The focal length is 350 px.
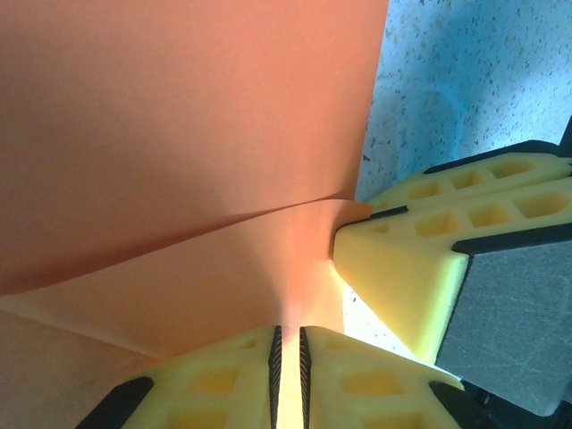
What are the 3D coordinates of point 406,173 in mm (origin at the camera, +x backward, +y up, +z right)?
(-127, 15, 44)

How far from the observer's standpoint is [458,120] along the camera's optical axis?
0.143 metres

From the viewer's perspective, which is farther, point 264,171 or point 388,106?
point 388,106

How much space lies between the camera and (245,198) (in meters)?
0.081

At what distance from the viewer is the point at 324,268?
0.109 metres

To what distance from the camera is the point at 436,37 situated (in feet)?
0.370

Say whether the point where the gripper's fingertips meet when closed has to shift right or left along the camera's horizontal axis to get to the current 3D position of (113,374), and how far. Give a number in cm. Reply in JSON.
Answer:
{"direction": "left", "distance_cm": 3.7}

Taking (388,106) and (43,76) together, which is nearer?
(43,76)

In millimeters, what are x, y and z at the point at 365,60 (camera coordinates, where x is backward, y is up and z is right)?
(-93, 41, 22)

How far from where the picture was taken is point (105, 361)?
69mm

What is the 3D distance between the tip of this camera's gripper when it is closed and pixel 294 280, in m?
0.017

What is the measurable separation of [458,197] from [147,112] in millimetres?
82

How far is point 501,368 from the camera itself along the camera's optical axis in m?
0.086

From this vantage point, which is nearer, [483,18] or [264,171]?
[264,171]

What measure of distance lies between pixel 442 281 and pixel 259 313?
47mm

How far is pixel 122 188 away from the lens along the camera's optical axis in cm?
6.1

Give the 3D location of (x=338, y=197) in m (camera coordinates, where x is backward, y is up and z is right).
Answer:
(-0.103, 0.005, 0.015)

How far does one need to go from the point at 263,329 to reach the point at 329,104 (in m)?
0.059

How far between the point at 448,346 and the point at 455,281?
0.021 meters

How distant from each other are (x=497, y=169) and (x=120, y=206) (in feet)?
0.340

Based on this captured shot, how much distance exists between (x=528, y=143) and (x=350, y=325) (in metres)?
0.087

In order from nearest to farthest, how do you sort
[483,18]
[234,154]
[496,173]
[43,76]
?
1. [43,76]
2. [234,154]
3. [496,173]
4. [483,18]

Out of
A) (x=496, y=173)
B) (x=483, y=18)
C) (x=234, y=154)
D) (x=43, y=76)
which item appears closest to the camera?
(x=43, y=76)

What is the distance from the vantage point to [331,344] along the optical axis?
0.254 ft

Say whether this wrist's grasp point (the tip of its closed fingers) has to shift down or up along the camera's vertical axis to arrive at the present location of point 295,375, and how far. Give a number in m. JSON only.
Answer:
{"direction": "down", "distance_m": 0.019}

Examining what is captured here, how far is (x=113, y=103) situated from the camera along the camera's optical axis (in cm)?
5.6

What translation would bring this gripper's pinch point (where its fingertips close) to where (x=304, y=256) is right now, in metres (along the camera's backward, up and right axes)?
(-0.007, 0.022, 0.004)
